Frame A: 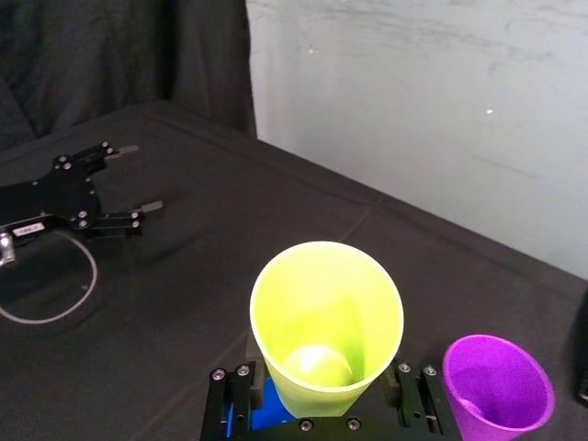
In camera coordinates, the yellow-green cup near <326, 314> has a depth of 0.179 metres.
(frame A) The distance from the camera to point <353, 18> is 0.680 metres.
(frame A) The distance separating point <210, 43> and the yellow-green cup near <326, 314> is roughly 0.745 metres.
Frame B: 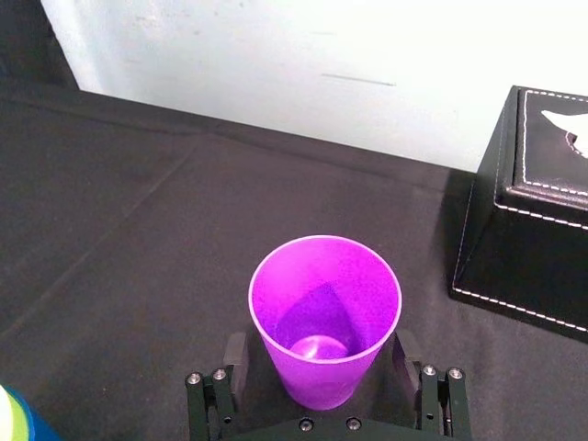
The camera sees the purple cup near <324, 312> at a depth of 0.206 metres.
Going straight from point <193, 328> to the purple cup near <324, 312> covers 0.087 metres.
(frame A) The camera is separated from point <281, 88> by 0.898 metres.
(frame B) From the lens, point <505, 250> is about 0.197 metres away.
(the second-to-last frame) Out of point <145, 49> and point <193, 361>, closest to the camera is point <193, 361>.
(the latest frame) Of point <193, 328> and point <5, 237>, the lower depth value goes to point <193, 328>.
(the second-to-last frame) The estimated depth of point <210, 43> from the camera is 0.756 metres.
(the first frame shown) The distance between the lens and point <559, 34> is 0.493 metres.
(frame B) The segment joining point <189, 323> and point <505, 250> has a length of 0.194 metres.
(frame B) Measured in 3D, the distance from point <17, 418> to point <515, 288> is 0.239 metres.
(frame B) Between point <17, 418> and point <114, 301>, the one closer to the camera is point <17, 418>.
